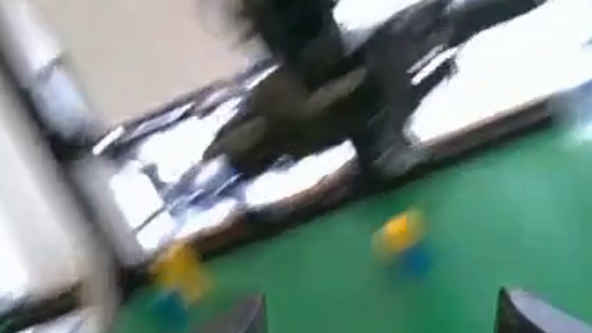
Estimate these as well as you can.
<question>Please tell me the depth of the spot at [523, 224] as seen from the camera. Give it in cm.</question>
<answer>52.1 cm from the camera.</answer>
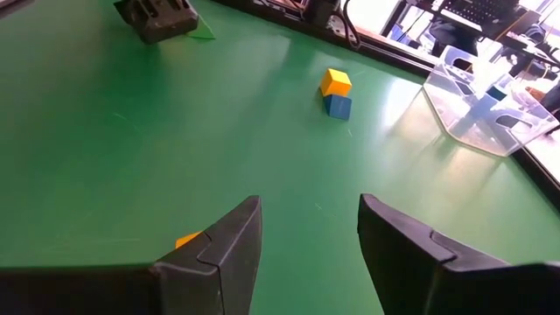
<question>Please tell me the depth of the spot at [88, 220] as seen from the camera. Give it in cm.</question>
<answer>17.8 cm from the camera.</answer>
